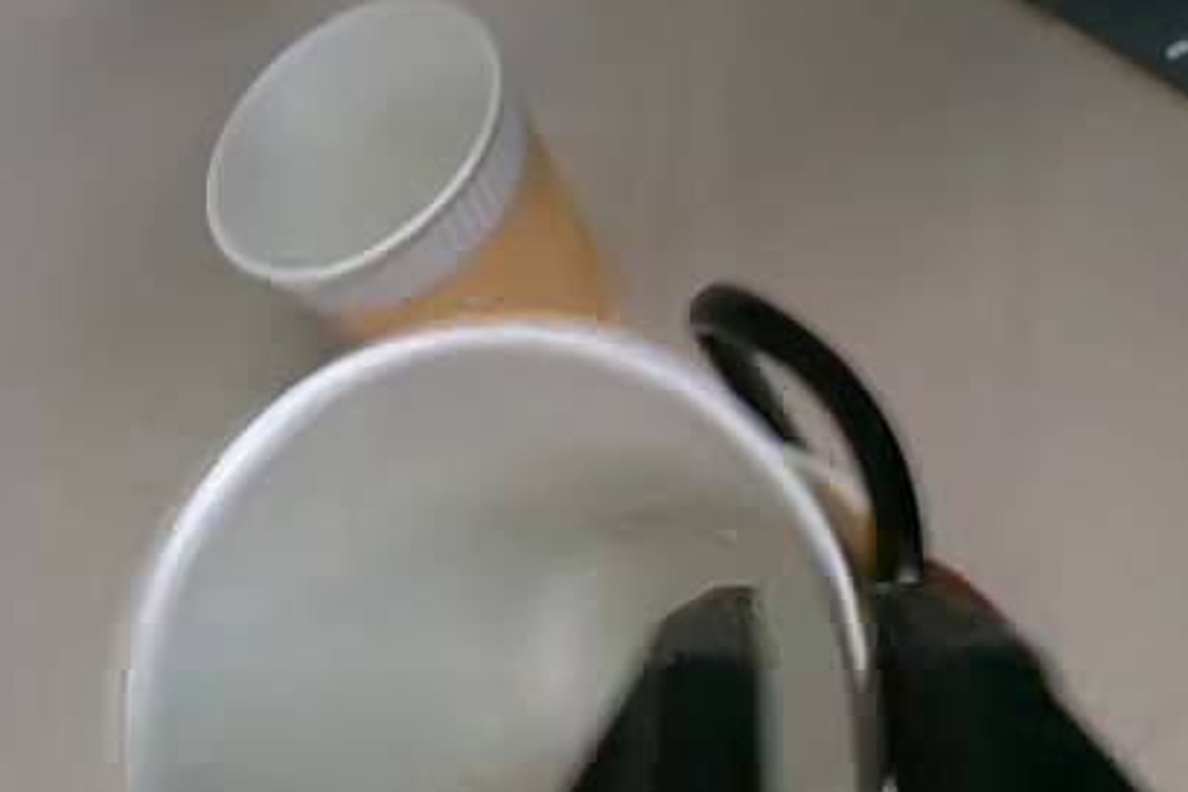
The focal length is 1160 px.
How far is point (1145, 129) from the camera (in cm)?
27.3
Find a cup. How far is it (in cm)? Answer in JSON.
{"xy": [362, 129], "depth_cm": 26.5}
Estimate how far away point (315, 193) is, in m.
0.264
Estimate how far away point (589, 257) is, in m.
0.297
